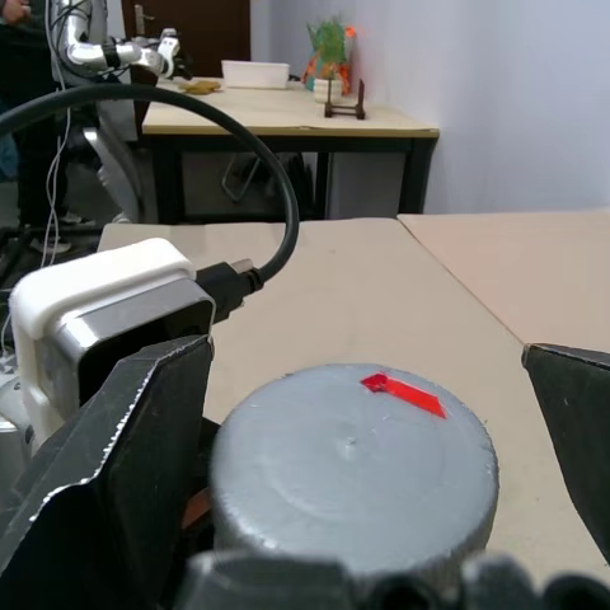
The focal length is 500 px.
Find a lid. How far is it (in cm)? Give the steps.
Pixel: (352, 456)
Edges: (215, 441), (497, 494)
Apparent span = √((497 − 215)² + (494 − 441)²) = 287 px
Physical span ≈ 4.4 cm
Depth = focal length × physical span / apparent span = 500 × 4.4 / 287 = 7.7 cm
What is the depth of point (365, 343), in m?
0.445
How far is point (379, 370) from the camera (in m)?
0.091
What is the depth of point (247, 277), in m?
0.167
